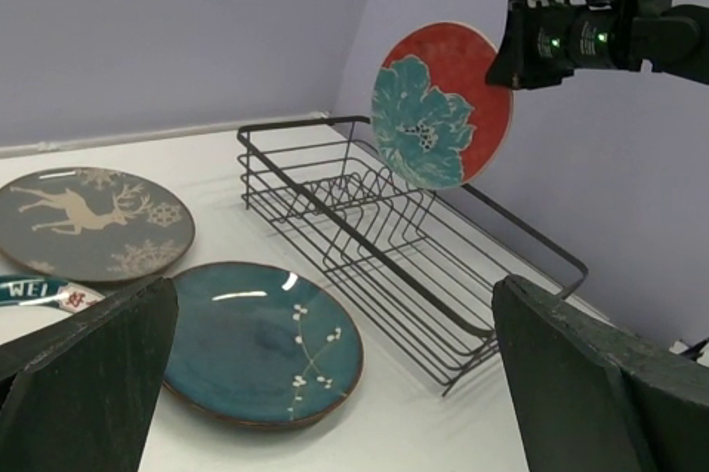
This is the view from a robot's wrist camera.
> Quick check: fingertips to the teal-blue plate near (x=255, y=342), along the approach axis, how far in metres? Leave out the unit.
0.185
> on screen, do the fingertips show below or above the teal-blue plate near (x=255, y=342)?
above
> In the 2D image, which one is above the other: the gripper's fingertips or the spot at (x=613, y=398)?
the gripper's fingertips
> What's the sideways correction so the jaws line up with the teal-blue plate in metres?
left: 0.093
